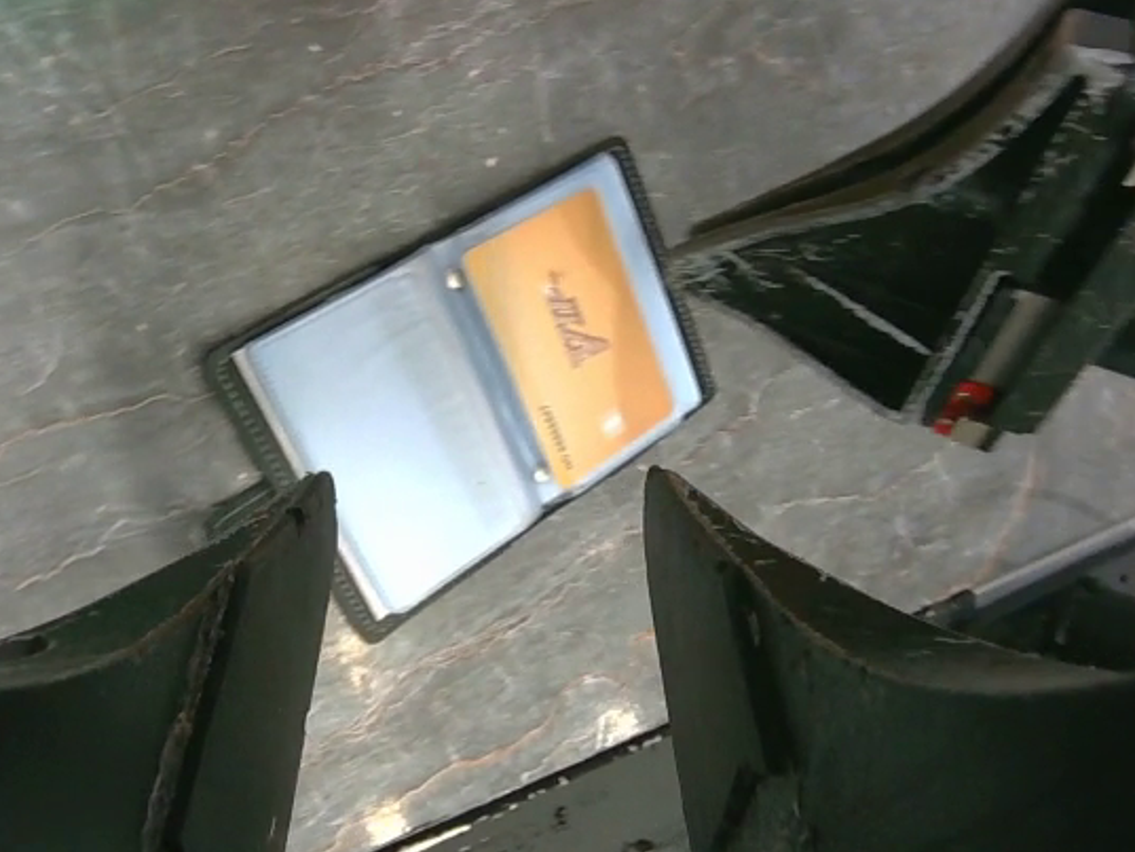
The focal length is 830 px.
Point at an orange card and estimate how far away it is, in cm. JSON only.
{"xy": [550, 282], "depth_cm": 26.6}
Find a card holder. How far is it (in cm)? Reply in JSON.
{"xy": [474, 377], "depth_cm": 25.9}
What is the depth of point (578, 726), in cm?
30.5
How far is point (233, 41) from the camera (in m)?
0.224
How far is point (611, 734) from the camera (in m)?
0.313
